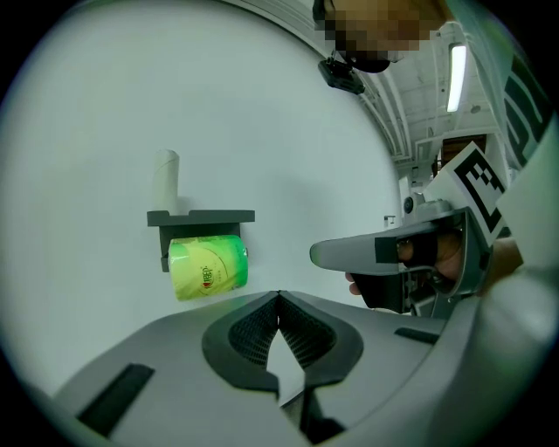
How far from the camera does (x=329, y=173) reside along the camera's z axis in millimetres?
497

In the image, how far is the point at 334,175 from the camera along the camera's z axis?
51.9 centimetres

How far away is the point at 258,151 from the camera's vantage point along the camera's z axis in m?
0.32

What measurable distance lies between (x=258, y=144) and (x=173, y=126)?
208 millimetres

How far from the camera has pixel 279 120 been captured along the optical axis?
0.35 meters

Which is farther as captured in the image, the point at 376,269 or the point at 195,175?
the point at 195,175

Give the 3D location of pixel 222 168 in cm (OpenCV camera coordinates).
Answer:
(-12.6, -12.2, 27.0)

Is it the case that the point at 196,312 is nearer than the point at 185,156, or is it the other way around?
the point at 196,312

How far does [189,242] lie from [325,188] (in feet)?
1.53

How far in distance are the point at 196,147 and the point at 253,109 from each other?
0.21m

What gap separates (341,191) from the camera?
21.55 inches

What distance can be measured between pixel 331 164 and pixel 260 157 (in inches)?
13.20

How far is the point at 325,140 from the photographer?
48.8 centimetres

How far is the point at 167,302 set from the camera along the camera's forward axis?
19.8 cm

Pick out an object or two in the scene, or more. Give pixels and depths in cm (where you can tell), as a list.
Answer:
- green-wrapped roll (209, 266): 15.1 cm
- white wall (87, 131)
- pale cardboard tube (167, 180): 14.8 cm
- dark holder (202, 217): 17.2 cm

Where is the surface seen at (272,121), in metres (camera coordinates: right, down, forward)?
(-0.020, -0.307, 0.339)

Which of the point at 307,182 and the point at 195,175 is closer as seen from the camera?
the point at 195,175

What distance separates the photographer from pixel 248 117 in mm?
297
